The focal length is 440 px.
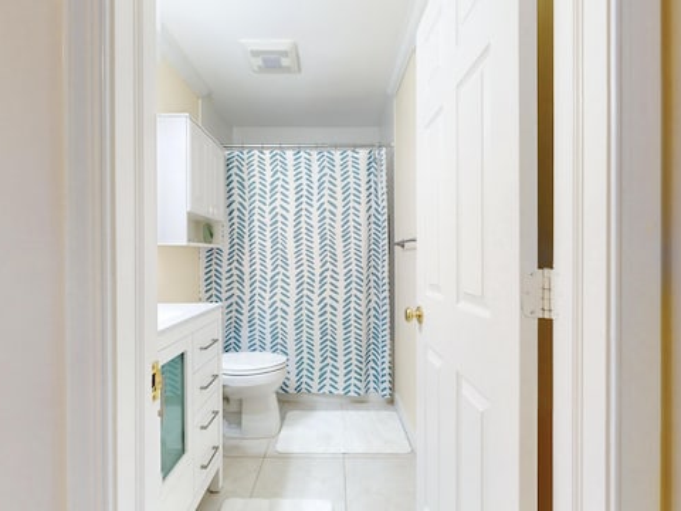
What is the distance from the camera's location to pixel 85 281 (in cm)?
61

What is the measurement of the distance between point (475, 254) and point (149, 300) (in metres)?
0.70

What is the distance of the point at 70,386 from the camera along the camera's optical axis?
0.61 m

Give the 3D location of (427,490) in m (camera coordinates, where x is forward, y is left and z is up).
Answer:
(1.44, -0.28, -0.77)

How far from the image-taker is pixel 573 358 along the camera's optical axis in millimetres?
701

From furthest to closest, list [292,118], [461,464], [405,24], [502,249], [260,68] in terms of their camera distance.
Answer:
1. [292,118]
2. [260,68]
3. [405,24]
4. [461,464]
5. [502,249]

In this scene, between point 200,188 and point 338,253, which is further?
point 338,253

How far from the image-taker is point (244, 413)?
263 centimetres

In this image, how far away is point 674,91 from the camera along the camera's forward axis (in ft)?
1.92

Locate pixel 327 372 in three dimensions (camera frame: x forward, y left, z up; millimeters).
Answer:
(3090, 98, -827)

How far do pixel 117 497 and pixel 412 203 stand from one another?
7.27 feet

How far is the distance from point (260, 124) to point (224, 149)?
39.5 inches

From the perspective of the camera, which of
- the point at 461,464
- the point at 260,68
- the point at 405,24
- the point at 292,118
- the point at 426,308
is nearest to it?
the point at 461,464

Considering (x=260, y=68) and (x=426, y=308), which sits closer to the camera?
(x=426, y=308)

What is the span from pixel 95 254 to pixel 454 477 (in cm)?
103

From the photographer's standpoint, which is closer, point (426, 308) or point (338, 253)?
point (426, 308)

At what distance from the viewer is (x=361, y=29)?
236cm

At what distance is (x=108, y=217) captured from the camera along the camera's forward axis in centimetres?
62

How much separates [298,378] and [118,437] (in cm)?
252

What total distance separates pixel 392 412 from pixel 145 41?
2.84 meters

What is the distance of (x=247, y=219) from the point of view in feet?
10.0

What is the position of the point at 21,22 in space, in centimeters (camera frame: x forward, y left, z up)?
(59, 44, 32)

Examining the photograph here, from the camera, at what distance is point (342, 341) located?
10.2 feet
